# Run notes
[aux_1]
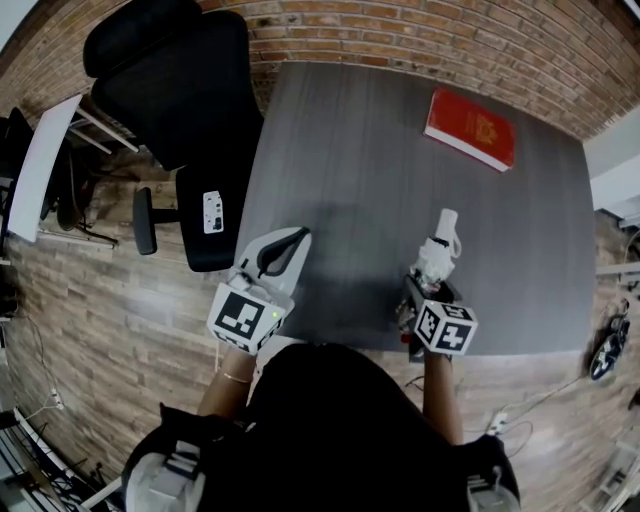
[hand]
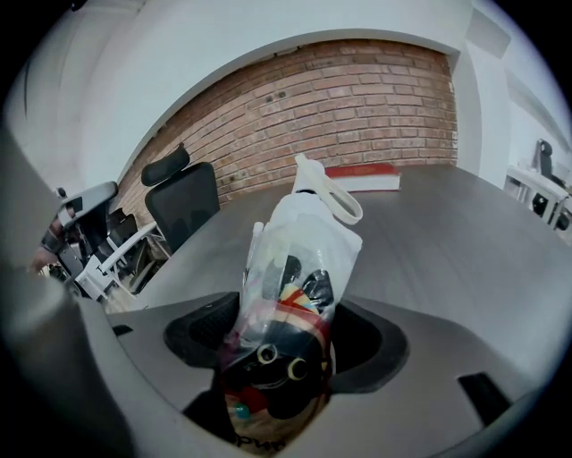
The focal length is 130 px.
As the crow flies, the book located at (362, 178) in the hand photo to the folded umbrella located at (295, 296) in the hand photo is 0.41 m.
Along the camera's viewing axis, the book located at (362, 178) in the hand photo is 0.35 m out.
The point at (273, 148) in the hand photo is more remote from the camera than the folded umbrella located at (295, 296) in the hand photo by 0.65 m.
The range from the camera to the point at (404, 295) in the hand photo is 0.12 m.
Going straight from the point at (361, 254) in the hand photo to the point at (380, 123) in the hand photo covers 0.77 m.
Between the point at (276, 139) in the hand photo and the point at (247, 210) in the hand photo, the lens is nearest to the point at (247, 210) in the hand photo.
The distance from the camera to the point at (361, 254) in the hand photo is 0.20 m.
